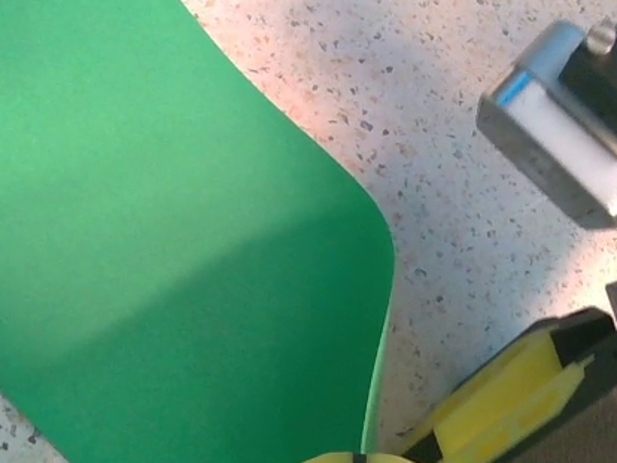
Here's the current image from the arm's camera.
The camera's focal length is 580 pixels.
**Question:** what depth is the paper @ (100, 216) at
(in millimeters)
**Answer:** About 141 mm

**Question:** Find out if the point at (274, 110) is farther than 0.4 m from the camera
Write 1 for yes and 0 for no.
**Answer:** 0

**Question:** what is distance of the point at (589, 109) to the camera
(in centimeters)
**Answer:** About 11.0 cm

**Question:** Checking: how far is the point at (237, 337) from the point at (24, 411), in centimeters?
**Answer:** About 4.9 cm

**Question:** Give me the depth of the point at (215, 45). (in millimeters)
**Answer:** About 175 mm

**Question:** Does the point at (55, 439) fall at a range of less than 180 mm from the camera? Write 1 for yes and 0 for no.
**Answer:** 1

